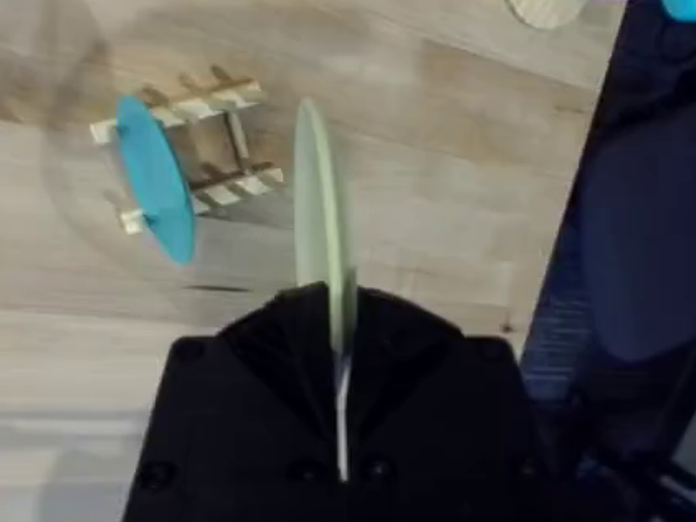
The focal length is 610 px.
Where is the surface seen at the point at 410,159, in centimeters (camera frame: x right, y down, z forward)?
(5.5, -9.0, 53.5)

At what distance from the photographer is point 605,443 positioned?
210.3 centimetres

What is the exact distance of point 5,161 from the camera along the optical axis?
0.410 meters

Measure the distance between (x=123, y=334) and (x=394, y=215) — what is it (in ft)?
0.822

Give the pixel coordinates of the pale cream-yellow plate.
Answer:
(319, 218)

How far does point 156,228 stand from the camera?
0.435m

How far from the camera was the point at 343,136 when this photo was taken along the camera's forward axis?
50.5cm

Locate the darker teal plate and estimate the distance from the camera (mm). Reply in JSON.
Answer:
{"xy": [156, 179], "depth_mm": 394}

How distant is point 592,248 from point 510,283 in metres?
0.626

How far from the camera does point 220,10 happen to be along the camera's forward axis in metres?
0.440

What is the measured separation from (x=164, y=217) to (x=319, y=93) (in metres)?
0.168

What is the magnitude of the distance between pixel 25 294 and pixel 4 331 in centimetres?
3.1

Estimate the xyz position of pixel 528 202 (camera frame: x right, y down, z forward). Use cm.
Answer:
(17.8, -5.8, 60.2)

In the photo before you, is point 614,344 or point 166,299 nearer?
point 166,299

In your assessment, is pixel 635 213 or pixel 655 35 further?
pixel 655 35

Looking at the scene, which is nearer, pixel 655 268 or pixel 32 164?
pixel 32 164

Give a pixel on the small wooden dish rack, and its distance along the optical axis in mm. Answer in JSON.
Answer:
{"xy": [212, 144], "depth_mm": 465}

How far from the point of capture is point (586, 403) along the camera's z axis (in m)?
1.996

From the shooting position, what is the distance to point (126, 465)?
1.655 ft

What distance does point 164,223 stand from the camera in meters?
0.409
